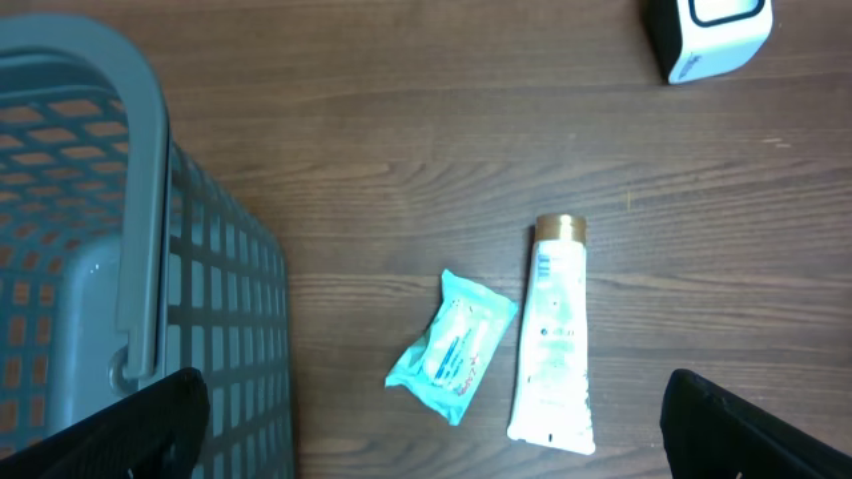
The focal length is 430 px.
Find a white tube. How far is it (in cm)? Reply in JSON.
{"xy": [551, 413], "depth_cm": 38.4}
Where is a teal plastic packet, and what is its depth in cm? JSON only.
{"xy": [439, 367], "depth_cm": 39.8}
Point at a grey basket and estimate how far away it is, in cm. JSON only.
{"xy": [143, 273], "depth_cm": 17.1}
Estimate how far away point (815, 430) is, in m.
0.396
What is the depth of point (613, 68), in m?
0.481
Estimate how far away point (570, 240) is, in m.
0.405
